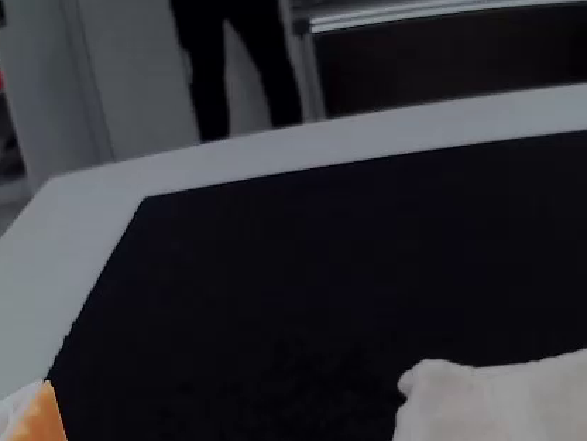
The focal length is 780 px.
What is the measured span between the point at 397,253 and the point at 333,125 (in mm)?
460

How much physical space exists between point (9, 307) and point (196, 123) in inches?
110.69

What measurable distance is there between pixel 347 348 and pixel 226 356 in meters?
0.087

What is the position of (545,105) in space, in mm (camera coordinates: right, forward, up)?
(336, 995, 159)

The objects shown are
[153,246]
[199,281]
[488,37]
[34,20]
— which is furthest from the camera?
[34,20]

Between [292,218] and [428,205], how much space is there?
0.131 meters

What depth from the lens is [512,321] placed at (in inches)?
20.07

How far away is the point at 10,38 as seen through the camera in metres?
3.141

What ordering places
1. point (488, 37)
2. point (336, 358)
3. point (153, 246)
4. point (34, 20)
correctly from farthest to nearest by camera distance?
1. point (34, 20)
2. point (488, 37)
3. point (153, 246)
4. point (336, 358)

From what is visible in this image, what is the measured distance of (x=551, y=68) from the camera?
1.579m

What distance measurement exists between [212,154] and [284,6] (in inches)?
94.10

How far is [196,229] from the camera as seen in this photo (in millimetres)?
782

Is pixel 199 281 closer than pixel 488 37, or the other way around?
pixel 199 281

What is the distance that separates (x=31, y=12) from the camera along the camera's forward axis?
10.613 ft

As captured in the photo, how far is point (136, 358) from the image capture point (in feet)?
1.850

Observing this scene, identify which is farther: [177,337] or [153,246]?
[153,246]

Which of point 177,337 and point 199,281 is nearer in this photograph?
point 177,337

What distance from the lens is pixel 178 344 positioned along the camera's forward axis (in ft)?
1.874

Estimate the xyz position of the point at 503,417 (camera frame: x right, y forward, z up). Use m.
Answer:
(0.117, 0.415, -0.110)

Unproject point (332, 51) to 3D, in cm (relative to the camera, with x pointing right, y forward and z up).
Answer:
(7.8, 161.7, 35.9)

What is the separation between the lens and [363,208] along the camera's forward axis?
748 mm

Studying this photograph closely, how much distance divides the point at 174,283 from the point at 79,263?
154 millimetres

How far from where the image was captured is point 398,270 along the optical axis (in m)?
0.611
